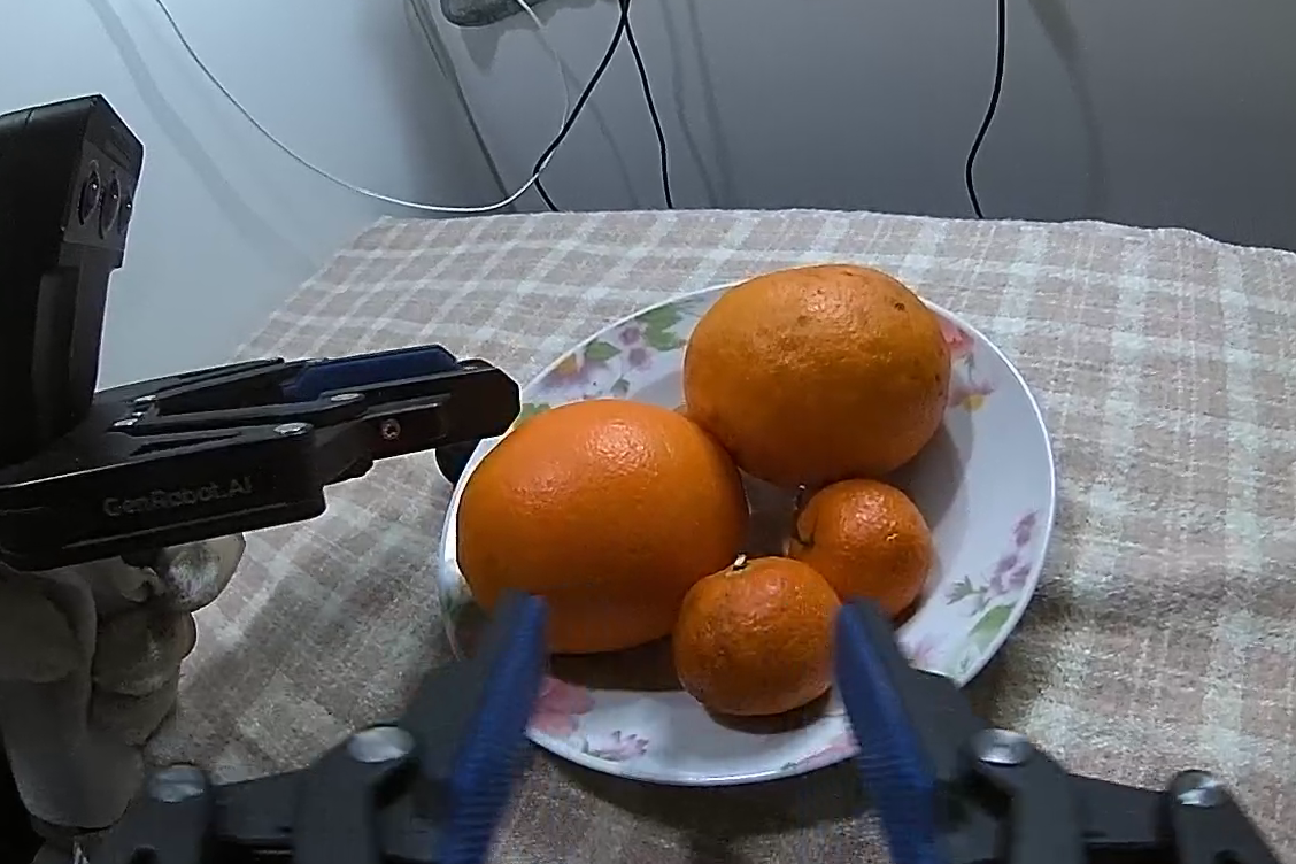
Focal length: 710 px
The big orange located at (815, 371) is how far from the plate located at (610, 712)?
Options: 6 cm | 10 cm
10 cm
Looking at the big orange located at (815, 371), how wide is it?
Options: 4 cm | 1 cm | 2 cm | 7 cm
7 cm
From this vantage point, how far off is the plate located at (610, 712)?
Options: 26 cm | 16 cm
16 cm
